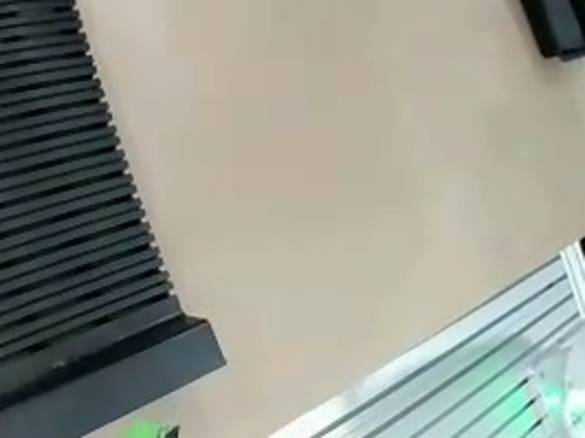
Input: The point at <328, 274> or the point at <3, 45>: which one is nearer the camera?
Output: point at <3, 45>
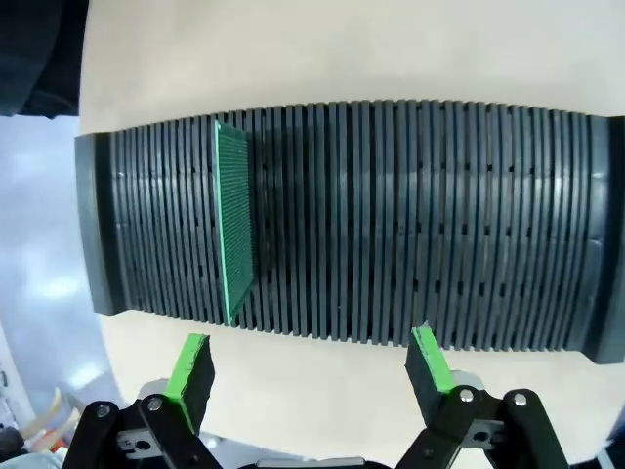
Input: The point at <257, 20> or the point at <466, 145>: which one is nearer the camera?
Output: point at <466, 145>
